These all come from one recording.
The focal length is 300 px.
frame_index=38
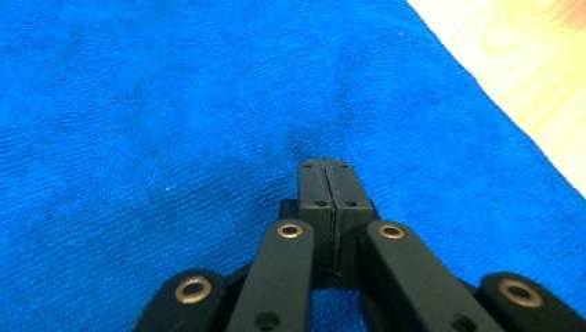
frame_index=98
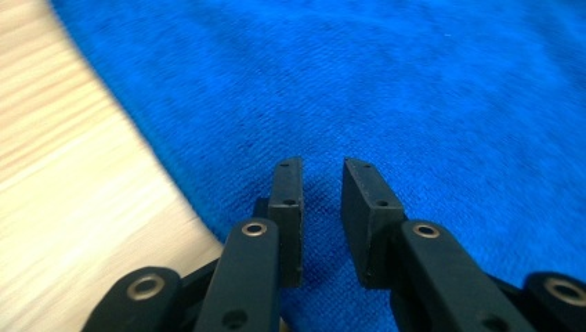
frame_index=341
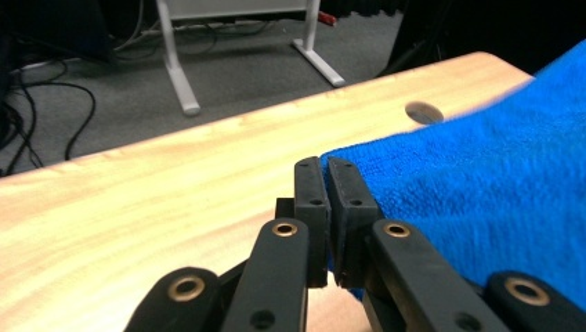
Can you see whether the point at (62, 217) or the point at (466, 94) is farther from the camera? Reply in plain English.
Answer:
That's the point at (466, 94).
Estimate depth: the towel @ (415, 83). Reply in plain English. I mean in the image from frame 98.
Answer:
183 millimeters.
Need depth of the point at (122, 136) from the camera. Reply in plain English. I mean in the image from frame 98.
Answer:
Looks like 119 millimeters.
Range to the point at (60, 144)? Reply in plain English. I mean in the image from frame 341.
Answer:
About 1078 millimeters.
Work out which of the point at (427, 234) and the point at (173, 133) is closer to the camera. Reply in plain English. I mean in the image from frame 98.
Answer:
The point at (427, 234), I think.
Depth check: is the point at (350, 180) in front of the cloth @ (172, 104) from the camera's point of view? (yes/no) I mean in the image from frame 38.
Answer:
yes
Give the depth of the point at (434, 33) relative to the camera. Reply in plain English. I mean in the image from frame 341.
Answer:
1254 millimeters, roughly.
